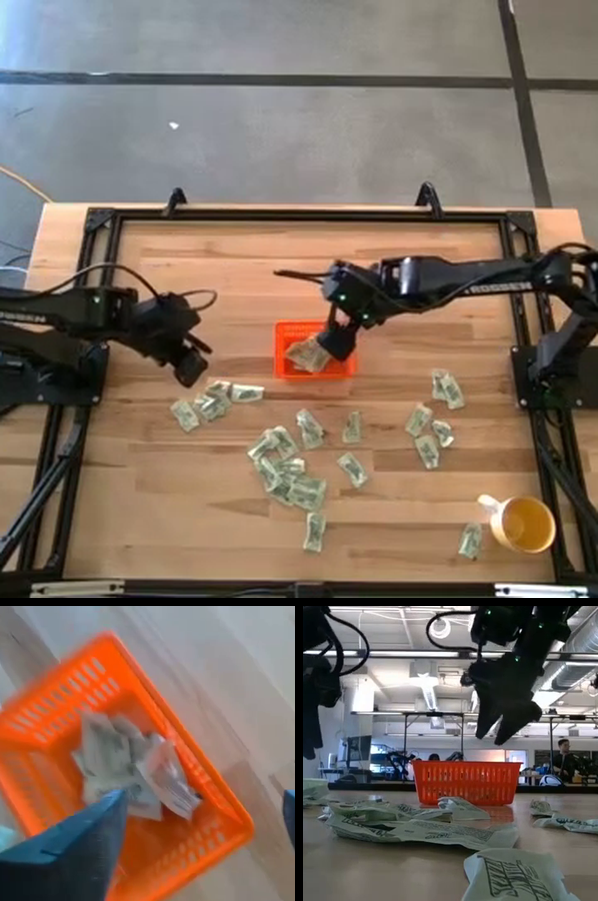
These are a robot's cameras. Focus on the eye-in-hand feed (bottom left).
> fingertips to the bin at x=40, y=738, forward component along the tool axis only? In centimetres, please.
around 10.0 centimetres
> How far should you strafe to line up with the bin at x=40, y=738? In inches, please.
4.7 inches left
